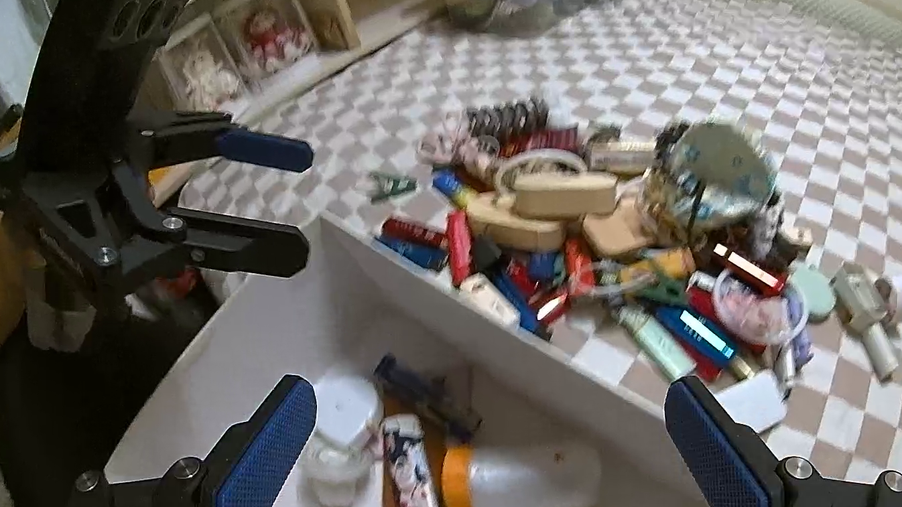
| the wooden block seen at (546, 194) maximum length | 8.3cm |
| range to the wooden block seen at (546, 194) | 33.2cm |
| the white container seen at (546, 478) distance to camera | 19.9cm |
